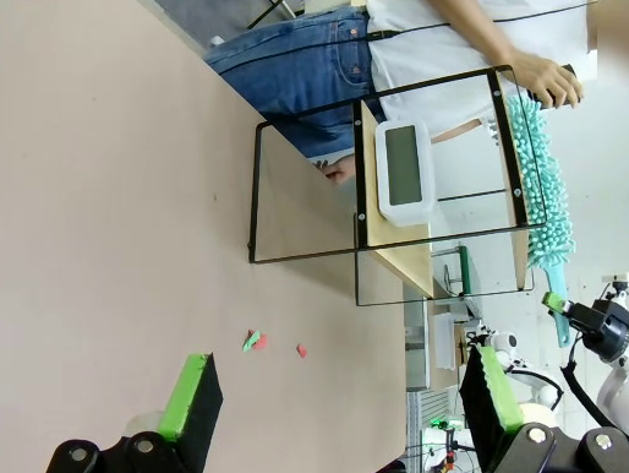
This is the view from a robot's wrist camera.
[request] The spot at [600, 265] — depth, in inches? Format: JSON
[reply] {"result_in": 127.6}
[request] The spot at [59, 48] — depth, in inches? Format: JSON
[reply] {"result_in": 12.6}
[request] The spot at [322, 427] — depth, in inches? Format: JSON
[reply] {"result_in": 27.2}
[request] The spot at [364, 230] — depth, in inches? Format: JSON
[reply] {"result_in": 19.8}
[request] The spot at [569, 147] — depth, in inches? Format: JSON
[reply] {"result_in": 108.9}
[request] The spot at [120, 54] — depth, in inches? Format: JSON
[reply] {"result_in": 15.3}
